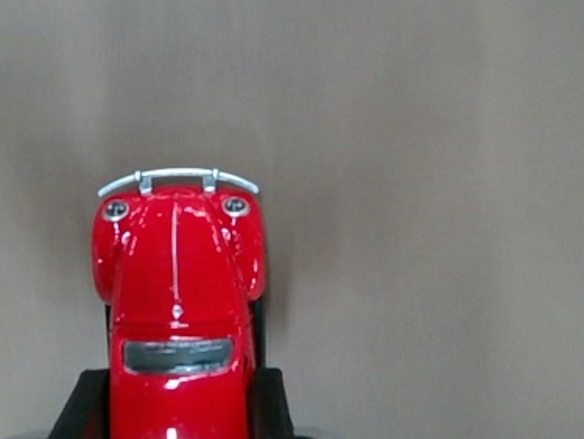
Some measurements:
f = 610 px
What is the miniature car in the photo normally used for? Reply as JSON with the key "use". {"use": "playing with or displaying as a model"}
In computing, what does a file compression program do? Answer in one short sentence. It makes files take up less storage space.
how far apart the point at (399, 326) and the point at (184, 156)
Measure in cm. 7.9 centimetres
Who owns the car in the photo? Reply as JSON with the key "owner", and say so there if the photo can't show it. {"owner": "can't tell from the photo"}
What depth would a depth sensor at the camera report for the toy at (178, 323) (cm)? 13.8 centimetres
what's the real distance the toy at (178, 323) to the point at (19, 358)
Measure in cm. 6.4 centimetres
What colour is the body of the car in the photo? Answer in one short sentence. The car's body is red.
